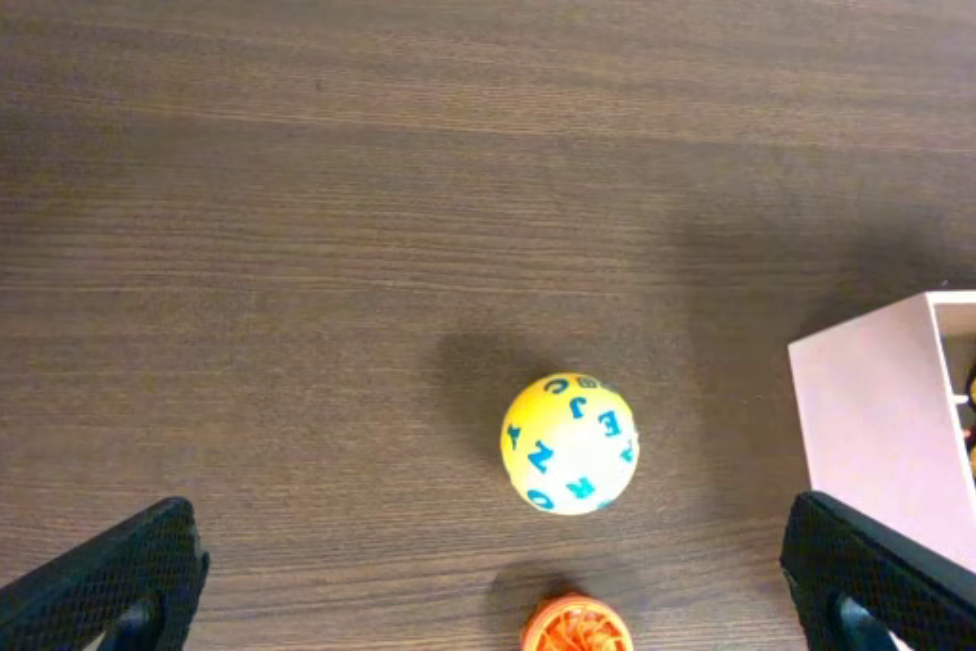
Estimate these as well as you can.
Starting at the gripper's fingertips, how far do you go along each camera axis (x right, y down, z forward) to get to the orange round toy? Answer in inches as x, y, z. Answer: (1.4, 4.4, 7.6)
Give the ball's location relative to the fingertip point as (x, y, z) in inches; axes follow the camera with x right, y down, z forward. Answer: (1.2, 0.9, 6.9)
